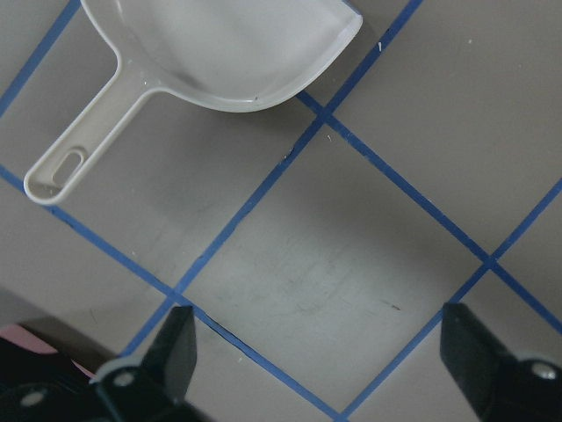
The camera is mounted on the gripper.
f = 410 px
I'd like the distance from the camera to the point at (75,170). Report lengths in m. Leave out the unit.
0.320
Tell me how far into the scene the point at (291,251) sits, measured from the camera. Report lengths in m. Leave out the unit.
0.420
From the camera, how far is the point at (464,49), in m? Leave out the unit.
0.394
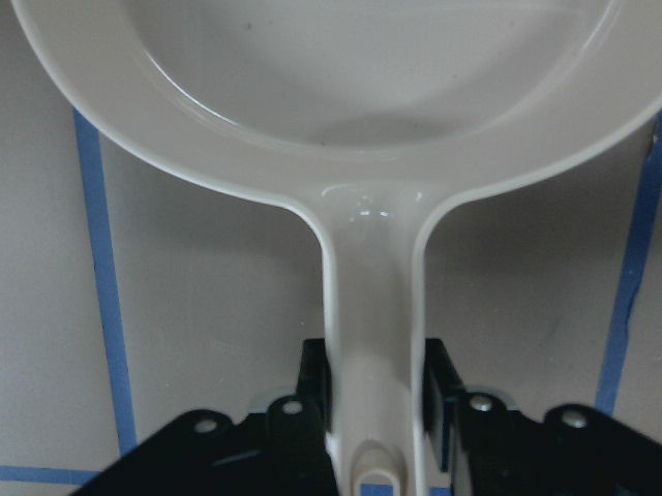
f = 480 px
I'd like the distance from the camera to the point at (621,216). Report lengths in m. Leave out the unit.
0.206
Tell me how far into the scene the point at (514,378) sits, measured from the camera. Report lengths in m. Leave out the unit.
0.229
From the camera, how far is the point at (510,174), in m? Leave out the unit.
0.141
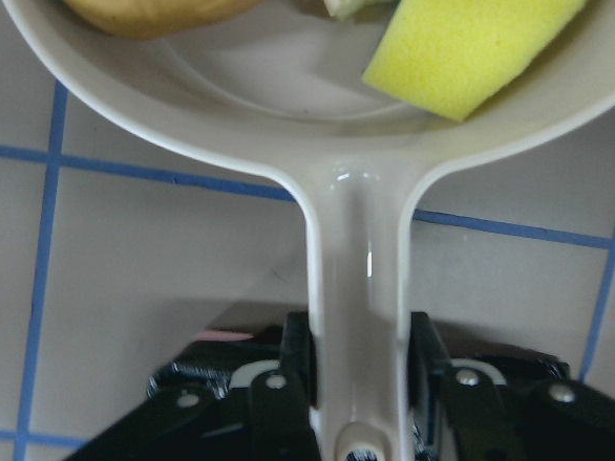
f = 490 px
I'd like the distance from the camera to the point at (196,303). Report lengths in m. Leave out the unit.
0.406
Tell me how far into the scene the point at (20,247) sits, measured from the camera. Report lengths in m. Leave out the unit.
0.393
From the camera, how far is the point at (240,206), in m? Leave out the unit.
0.398
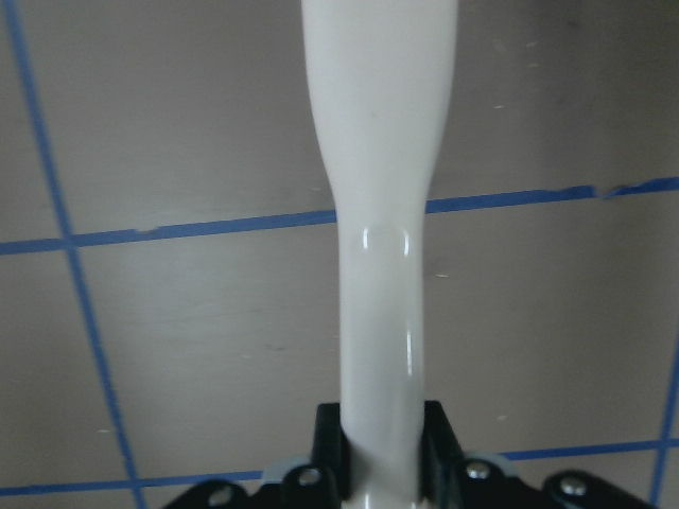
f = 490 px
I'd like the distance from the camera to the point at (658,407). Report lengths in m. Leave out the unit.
0.423
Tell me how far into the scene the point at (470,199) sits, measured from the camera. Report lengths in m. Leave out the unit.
0.361
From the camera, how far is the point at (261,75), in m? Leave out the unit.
0.333
